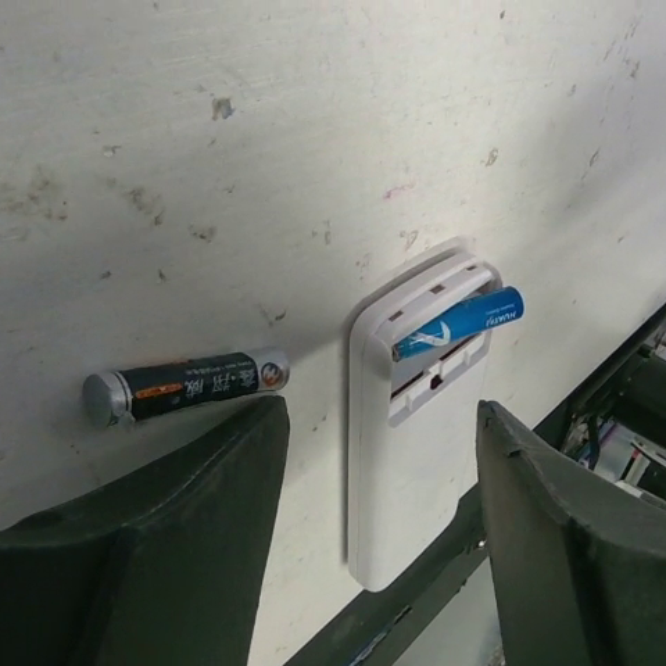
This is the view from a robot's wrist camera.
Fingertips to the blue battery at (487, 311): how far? 4.5 cm
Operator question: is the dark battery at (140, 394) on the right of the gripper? No
